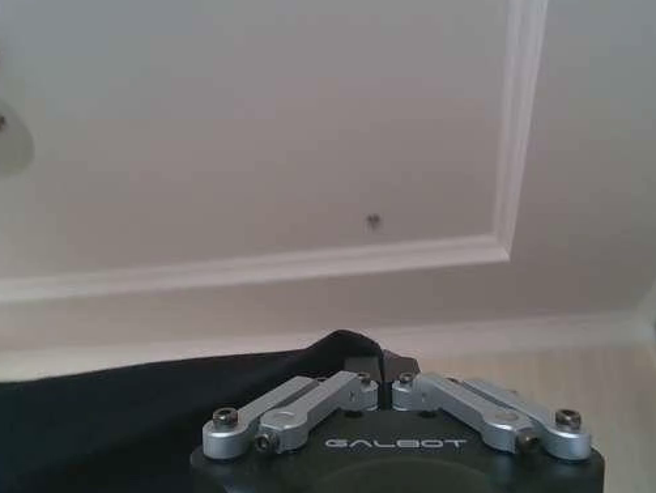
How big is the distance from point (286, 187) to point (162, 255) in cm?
104.3

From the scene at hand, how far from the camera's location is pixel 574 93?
1.808 metres

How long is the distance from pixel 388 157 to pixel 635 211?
1.262 m

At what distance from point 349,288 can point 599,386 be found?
1789 mm

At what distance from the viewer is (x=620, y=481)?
2988 mm

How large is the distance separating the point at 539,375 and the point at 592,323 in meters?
0.546

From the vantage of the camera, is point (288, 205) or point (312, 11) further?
point (288, 205)

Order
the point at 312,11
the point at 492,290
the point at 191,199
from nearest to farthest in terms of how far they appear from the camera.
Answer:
the point at 312,11 < the point at 191,199 < the point at 492,290

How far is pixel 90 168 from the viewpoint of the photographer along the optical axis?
2.400 metres

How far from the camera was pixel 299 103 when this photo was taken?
6.656ft

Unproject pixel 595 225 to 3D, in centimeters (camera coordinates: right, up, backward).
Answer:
(136.4, 10.8, -253.7)

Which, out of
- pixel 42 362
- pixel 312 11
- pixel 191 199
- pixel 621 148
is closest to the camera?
pixel 312 11

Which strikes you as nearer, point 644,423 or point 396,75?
point 396,75

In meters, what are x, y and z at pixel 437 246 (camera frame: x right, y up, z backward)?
(0.633, 0.001, -2.936)

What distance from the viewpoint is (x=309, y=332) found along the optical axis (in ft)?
12.578

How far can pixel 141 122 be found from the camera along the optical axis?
7.008 ft

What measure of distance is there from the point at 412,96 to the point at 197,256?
5.614 feet

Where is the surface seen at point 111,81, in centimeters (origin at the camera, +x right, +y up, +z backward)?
(-80.6, 61.7, -195.0)

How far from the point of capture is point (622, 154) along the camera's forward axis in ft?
6.826

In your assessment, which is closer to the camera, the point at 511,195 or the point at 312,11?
the point at 312,11

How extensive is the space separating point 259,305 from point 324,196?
118.4 centimetres

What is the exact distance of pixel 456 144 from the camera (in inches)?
87.36

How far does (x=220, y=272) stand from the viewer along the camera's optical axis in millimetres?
3186
